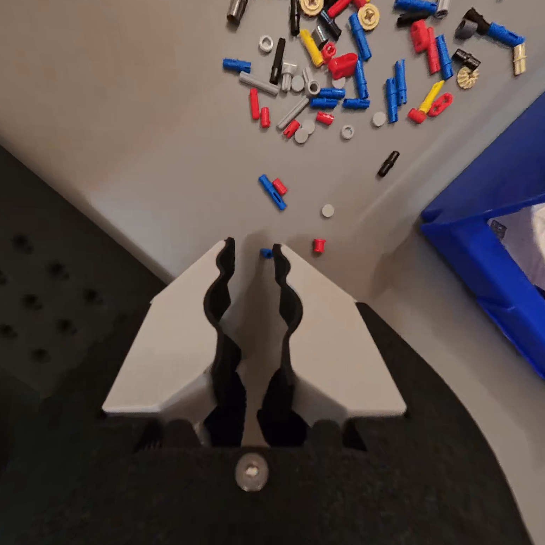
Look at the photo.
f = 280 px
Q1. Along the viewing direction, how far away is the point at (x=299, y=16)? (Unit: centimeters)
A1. 16 cm.

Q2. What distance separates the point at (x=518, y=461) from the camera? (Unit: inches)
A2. 10 in.

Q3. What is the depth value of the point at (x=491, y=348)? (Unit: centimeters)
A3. 22 cm.

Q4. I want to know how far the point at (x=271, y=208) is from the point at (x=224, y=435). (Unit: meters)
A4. 0.16 m.

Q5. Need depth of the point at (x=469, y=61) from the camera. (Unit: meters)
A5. 0.18 m.

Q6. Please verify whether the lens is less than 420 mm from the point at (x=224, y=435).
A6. Yes.

